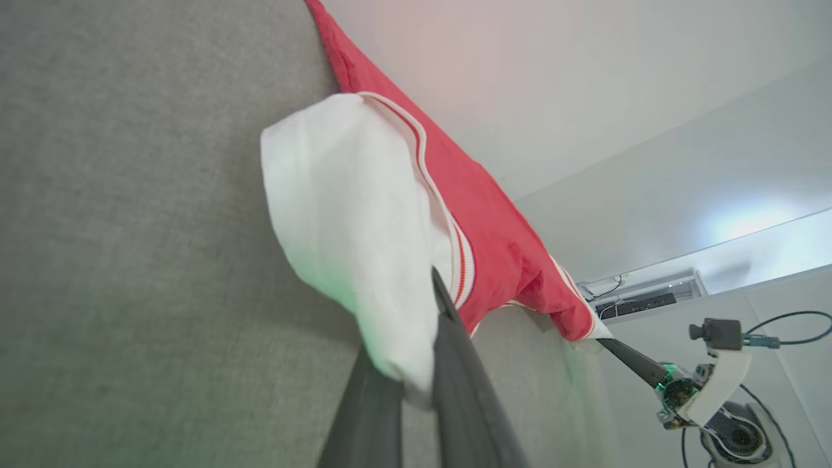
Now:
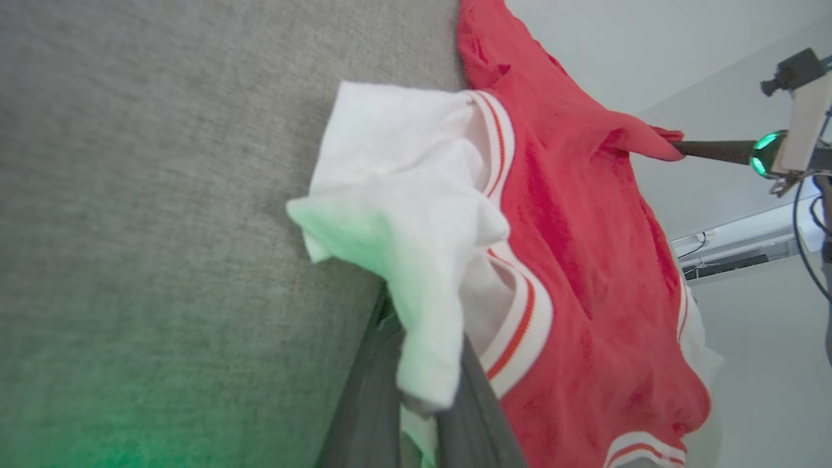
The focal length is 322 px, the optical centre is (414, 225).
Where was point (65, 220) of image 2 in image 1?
out of view
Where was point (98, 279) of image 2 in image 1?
out of view
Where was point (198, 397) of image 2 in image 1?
out of view
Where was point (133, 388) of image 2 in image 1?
out of view
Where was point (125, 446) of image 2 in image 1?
out of view
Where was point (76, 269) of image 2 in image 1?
out of view
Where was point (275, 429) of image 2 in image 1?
out of view
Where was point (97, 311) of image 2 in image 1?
out of view
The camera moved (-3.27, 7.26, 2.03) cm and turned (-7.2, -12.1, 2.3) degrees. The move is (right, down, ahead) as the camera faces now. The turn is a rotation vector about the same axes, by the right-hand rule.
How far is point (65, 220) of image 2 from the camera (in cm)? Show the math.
Match in image 1: out of view, so can't triangulate
Estimated depth: about 6.7 cm
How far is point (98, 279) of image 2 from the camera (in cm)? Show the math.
Match in image 1: out of view, so can't triangulate
Estimated depth: about 6.8 cm
